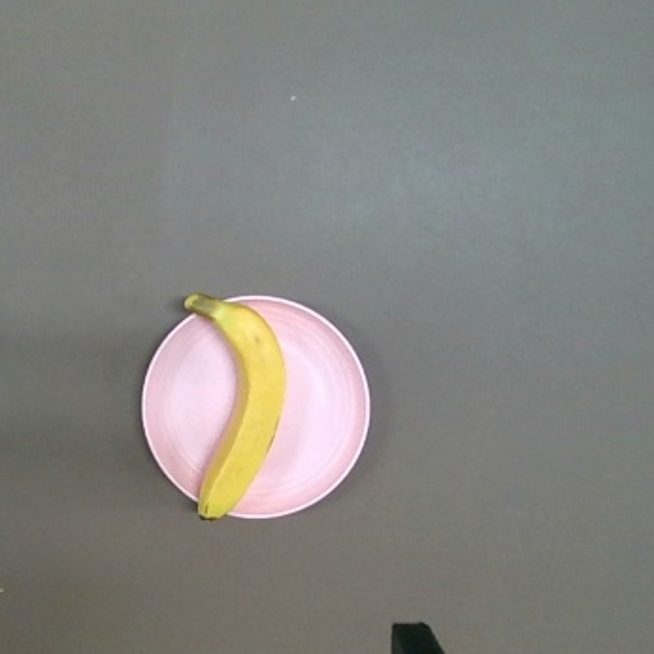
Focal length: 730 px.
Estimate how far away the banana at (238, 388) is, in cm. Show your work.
Real size ≈ 16.4 cm
Opposite edges: (233, 301), (245, 491)
Size in pixels = √((245 − 233)² + (491 − 301)²) = 190 px
Distance = focal length × real size / size in pixels = 730 × 16.4 / 190 = 63.0 cm
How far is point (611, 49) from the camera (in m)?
0.58
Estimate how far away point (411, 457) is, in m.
0.65
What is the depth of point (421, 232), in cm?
61.5
